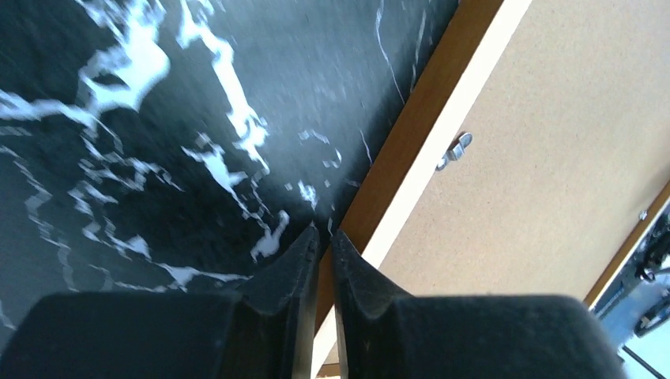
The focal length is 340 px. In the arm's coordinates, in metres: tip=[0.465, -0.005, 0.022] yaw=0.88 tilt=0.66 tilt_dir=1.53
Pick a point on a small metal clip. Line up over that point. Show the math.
Small metal clip: pixel (459, 149)
Spot straight below the gripper: (321, 231)
Offset right in the image ≈ 0.075 m
Offset up in the image ≈ 0.026 m
Image right, in the arm's axes = (cos(yaw), sin(yaw)) = (cos(0.88), sin(0.88)) = (0.637, 0.771)
Image up, in the arm's axes = (-sin(yaw), cos(yaw)) = (-0.771, 0.637)
Move = offset right × image right + offset up × image up = 0.075 × (0.637, 0.771) + 0.026 × (-0.771, 0.637) = (0.028, 0.074) m
New position = tip + move = (0.465, -0.005) + (0.028, 0.074) = (0.493, 0.069) m
Distance to move = √(0.028² + 0.074²) = 0.079 m
Lined up before the move (within 0.02 m)? 0.079 ≥ 0.02, so no
